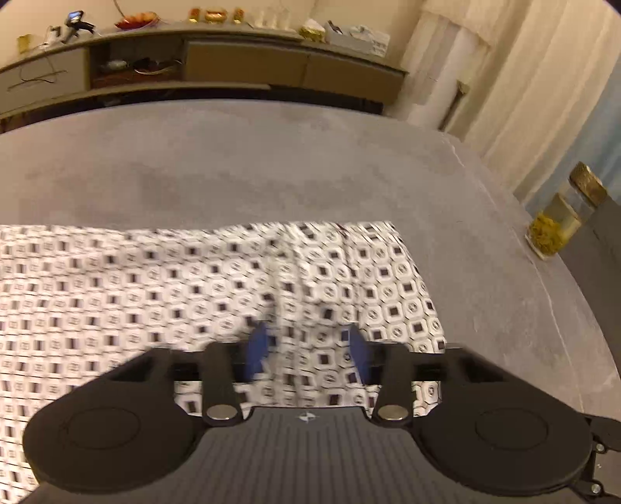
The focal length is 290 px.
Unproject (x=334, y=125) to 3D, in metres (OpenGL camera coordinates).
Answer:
(0.037, 0.198, -0.381)

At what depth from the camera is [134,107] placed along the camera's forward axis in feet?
1.007

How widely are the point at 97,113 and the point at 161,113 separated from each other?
10.5cm

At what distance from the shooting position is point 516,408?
0.054m

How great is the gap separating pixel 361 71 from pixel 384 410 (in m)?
1.585

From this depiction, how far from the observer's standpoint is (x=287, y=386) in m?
0.157

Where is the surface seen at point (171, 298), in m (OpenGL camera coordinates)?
(-0.086, -0.020, -0.169)

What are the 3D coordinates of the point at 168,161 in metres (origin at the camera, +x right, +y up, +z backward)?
(-0.137, 0.102, -0.251)

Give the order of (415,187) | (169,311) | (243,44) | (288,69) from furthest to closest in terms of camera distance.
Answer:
1. (288,69)
2. (243,44)
3. (415,187)
4. (169,311)

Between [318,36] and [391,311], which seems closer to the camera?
[391,311]

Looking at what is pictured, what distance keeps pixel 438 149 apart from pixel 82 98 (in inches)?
58.12

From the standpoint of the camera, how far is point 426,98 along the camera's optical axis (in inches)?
54.95

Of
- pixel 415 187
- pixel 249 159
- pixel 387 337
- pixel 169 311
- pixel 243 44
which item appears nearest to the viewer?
pixel 169 311

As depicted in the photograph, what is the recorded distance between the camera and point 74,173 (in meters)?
0.211

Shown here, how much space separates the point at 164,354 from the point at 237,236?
0.427ft

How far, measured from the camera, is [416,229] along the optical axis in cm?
27.7

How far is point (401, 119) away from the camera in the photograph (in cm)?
153.3

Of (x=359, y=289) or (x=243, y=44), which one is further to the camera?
(x=243, y=44)

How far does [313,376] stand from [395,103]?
176.3 cm

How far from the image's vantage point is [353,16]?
4.083 ft

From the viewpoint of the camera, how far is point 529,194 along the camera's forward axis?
132.5 cm

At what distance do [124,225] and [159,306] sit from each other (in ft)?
0.266

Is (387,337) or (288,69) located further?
(288,69)
